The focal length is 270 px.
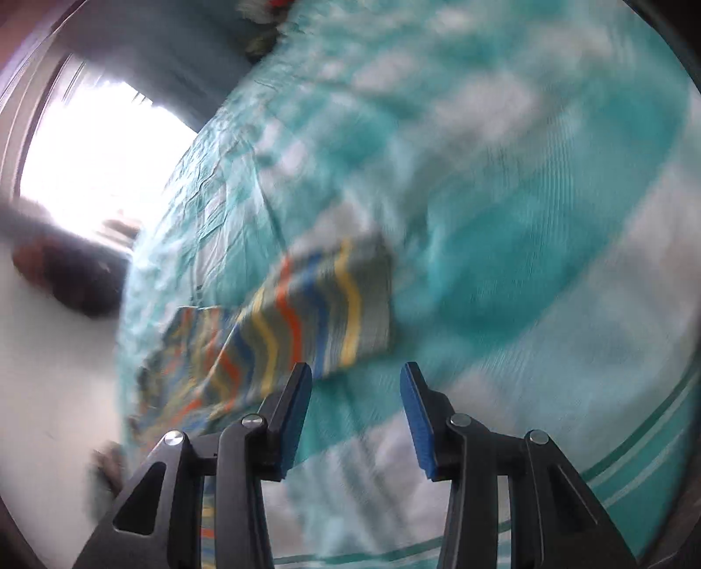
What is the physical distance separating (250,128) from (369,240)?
463mm

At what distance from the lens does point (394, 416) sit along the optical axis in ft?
0.430

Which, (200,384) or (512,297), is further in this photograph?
(200,384)

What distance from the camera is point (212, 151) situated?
586 mm

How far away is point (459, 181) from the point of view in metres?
0.146

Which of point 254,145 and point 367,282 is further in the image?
point 254,145

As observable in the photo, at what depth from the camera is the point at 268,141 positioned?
0.348 meters

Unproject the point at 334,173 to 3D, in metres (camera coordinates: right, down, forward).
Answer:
(-0.017, -0.112, 0.222)

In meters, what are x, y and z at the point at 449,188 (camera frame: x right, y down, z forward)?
(0.059, -0.068, 0.149)

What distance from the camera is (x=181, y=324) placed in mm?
319

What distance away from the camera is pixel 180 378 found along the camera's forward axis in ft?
0.972

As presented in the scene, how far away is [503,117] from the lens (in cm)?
13.3

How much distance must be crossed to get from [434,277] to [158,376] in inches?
17.48

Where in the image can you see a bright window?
(96, 153)

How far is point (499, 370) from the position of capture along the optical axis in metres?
0.106

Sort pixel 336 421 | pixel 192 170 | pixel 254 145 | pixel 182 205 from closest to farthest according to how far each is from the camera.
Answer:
pixel 336 421 < pixel 254 145 < pixel 182 205 < pixel 192 170

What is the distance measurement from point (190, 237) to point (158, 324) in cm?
17.5

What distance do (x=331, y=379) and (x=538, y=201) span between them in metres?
0.160
